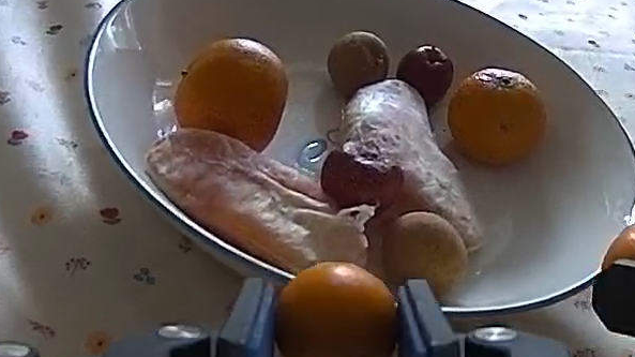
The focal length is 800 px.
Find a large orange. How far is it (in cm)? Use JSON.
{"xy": [334, 311], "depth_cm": 13.4}
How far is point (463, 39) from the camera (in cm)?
36.3
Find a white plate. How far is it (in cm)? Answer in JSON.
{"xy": [554, 209], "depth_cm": 29.3}
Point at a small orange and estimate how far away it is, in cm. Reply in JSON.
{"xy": [495, 113], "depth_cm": 31.1}
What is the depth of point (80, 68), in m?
0.315
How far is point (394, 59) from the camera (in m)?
0.361
